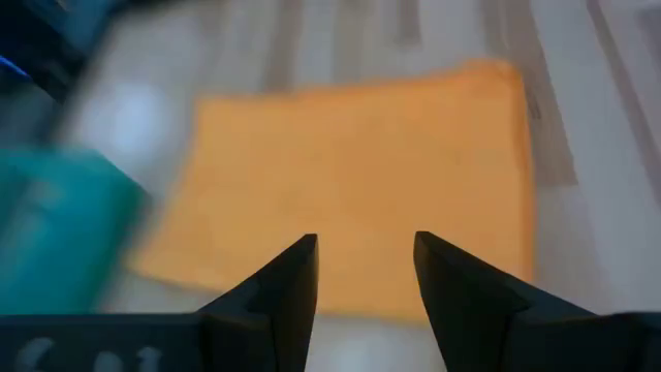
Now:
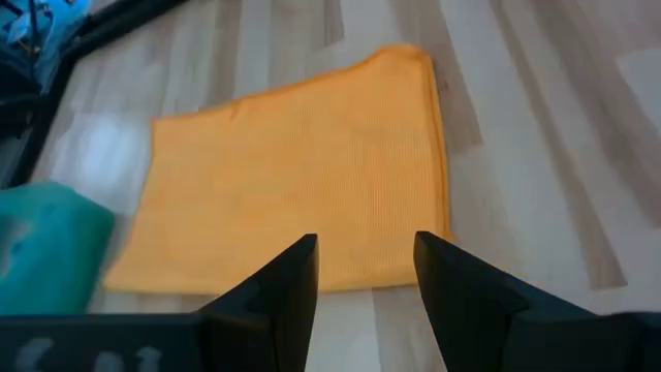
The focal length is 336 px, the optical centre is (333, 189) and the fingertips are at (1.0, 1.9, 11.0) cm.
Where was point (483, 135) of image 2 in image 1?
[578, 173]
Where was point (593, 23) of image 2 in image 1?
out of view
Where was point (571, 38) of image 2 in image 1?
out of view
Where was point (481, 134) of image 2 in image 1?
[575, 171]
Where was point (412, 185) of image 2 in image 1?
[494, 214]
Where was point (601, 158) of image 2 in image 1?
out of view
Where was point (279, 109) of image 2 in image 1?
[345, 109]
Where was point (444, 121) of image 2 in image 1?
[533, 151]
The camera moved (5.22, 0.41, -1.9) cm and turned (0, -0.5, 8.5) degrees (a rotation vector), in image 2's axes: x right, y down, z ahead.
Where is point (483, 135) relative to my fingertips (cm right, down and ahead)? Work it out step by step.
Match in image 1: (578, 173)
Lens distortion: small
Corrected for the turn = (578, 173) rotated by (0, 0.5, -8.5) degrees = (577, 136)
Shift in x = 577 - 483 = 94 px
Pixels from centre = 577 - 333 = 244 px
Depth = (focal length * move right - pixels from centre * move ahead) / shift = (336 * 5.22 - 244 * (-1.9)) / 94 = (1753.92 - (-463.6)) / 94 = 2217.52 / 94 = 23.6 cm
Right of the camera = (x - centre x) * depth / focal length = (483 - 333) * 23.6 / 336 = 10.5 cm
Down from the camera = (y - centre y) * depth / focal length = (135 - 189) * 23.6 / 336 = -3.8 cm
Offset = (right, down, depth) - fingertips = (10.5, -3.8, 23.6) - (1.0, 1.9, 11.0) = (9.5, -5.7, 12.6) cm
Between the fingers? no
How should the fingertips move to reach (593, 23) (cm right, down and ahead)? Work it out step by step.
Match in image 1: out of view, so can't triangulate
Depth by eye ≈ 22.5 cm
Right of the camera ≈ 17.7 cm
Down from the camera ≈ -11.3 cm
Offset = (right, down, depth) - fingertips = (17.7, -11.3, 22.5) - (1.0, 1.9, 11.0) = (16.7, -13.2, 11.5) cm
Between the fingers? no
